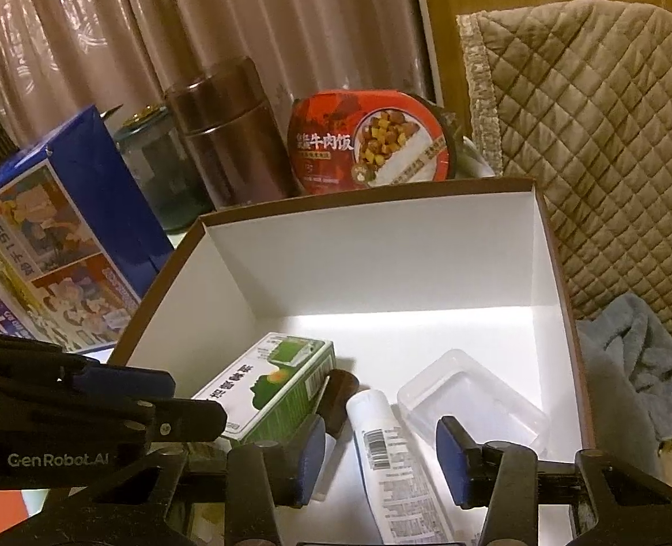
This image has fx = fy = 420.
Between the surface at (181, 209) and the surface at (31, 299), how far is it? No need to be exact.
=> 24 cm
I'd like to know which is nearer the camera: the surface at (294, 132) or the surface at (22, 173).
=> the surface at (22, 173)
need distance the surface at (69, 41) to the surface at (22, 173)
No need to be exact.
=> 146 cm
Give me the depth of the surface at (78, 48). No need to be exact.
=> 125 cm
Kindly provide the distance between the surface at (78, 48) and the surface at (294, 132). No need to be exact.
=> 139 cm
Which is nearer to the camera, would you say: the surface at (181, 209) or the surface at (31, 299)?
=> the surface at (31, 299)
